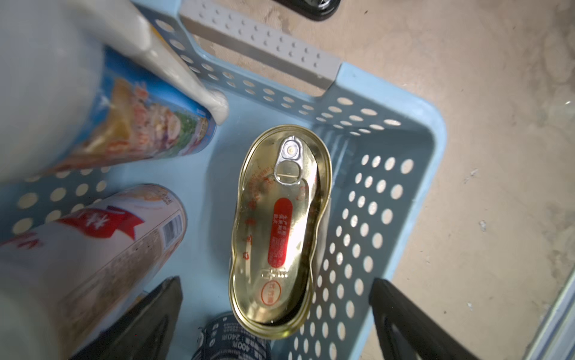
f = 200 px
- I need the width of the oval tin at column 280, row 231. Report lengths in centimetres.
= 6.0
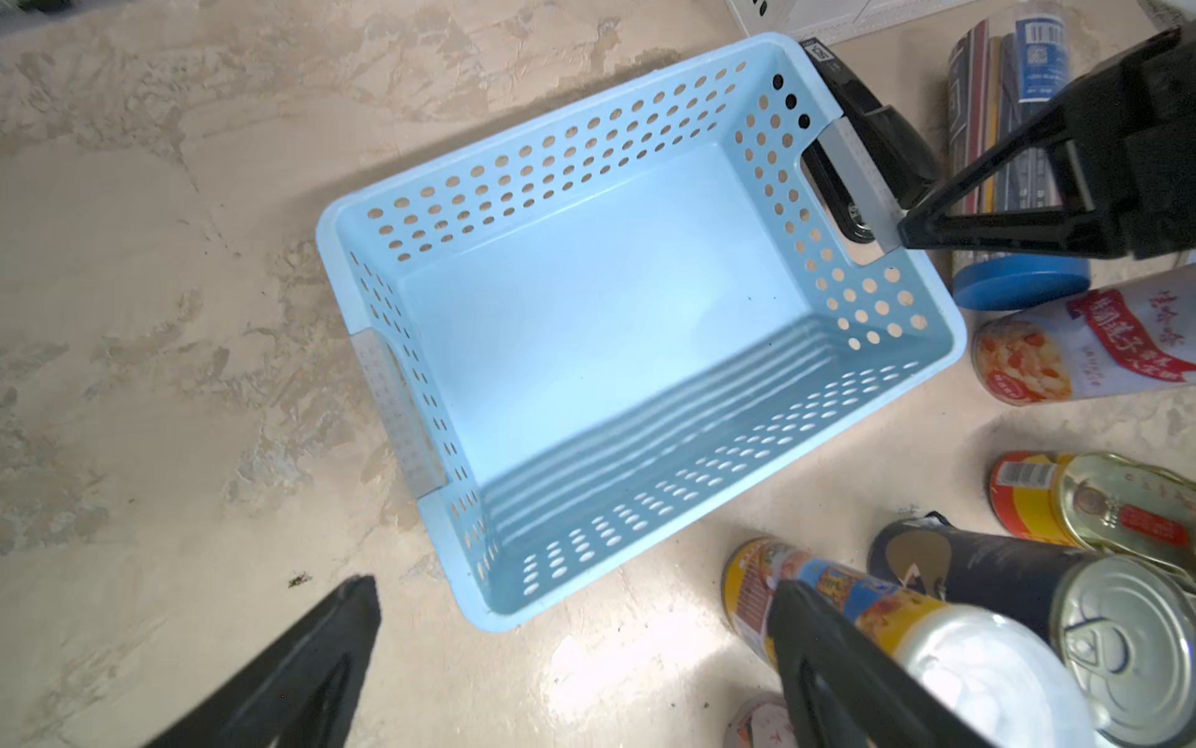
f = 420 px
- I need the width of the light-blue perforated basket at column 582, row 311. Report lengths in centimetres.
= 29.3
